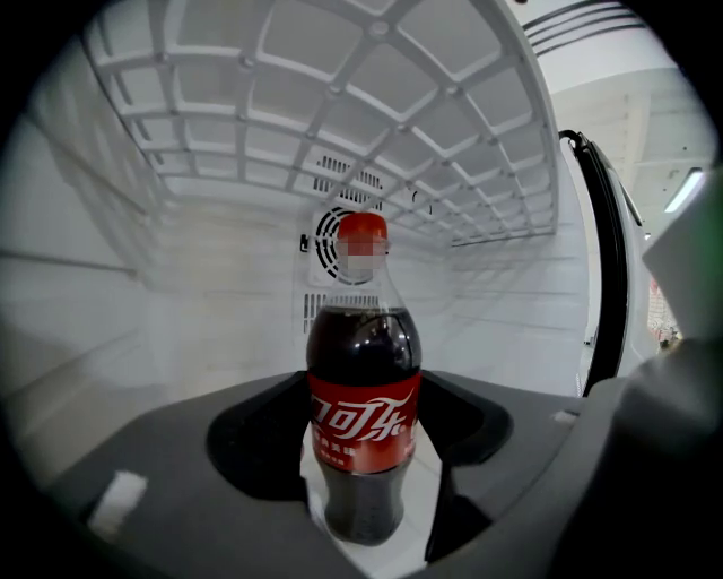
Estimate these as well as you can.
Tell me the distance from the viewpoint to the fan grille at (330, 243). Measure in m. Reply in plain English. Measured from the camera, the fan grille at (330, 243) is 0.150 m away.
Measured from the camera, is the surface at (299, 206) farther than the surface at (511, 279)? no
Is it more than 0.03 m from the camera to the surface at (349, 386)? yes
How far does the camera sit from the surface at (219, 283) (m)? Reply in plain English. The depth of the surface at (219, 283) is 0.109 m.
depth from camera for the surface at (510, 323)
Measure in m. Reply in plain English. The depth of the surface at (510, 323) is 0.178 m.
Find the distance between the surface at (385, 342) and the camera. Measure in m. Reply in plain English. Along the camera's viewing axis, the surface at (385, 342) is 0.065 m out.
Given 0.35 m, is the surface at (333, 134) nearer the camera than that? yes
